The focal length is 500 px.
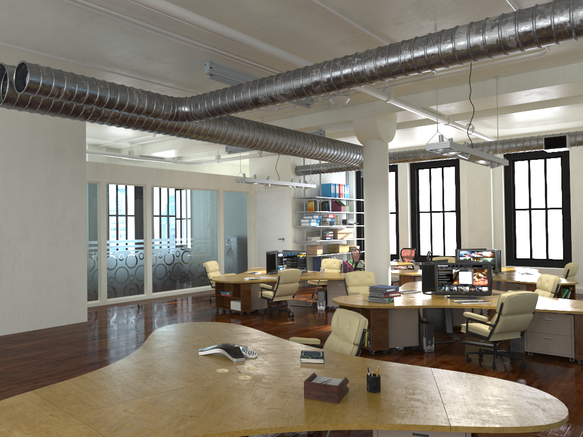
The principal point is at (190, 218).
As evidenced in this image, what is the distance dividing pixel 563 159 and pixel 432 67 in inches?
477

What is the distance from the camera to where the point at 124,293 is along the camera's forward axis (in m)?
12.9

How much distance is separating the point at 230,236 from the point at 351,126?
19.0ft

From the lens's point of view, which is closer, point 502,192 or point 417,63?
point 417,63

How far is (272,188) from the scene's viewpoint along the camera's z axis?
16074mm

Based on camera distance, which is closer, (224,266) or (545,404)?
(545,404)

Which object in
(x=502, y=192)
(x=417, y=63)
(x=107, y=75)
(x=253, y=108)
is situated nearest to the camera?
(x=417, y=63)

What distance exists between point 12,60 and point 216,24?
3.67 meters

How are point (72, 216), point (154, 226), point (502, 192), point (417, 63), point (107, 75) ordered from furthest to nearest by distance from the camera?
point (502, 192) → point (154, 226) → point (72, 216) → point (107, 75) → point (417, 63)

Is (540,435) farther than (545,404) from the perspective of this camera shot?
Yes

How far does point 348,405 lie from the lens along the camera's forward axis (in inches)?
127

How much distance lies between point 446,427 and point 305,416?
2.59 ft

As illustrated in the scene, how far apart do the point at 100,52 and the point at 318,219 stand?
10.2m

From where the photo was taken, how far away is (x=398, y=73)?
5.00 m

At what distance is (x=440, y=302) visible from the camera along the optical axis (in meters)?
7.41

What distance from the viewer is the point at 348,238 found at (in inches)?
659

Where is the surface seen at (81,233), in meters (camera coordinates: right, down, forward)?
(-2.21, 0.30, 10.19)

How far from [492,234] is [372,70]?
477 inches

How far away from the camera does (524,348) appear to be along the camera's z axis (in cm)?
720

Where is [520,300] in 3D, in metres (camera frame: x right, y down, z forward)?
(4.19, 1.04, 6.42)

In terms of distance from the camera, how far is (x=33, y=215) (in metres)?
9.46

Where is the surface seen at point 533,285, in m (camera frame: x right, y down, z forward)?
(6.78, 1.33, 9.97)

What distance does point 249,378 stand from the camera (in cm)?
383
